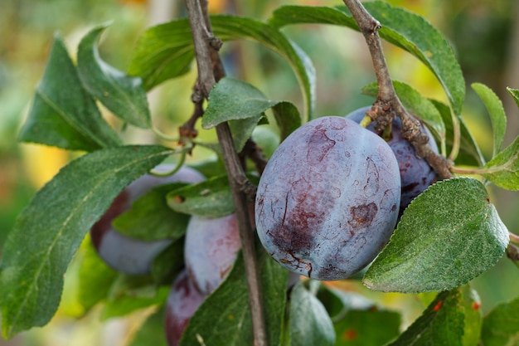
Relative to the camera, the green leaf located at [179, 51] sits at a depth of 35.9cm.
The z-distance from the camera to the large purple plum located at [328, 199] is 25.3cm.
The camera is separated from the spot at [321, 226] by 25.5cm.
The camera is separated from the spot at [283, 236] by 25.8cm.
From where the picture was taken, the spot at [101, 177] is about 31.3cm away.
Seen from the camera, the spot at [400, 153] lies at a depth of 28.0cm.
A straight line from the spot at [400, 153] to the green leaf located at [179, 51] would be 11.5cm long.
